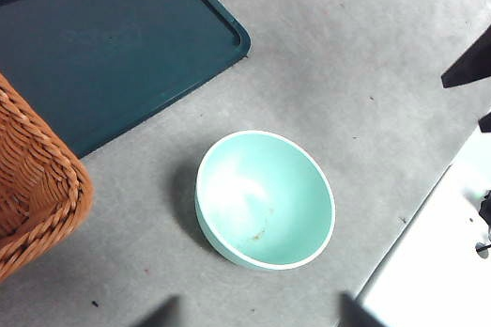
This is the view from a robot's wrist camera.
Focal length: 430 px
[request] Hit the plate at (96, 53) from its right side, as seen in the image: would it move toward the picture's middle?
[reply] no
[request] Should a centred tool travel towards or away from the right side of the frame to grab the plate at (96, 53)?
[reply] away from
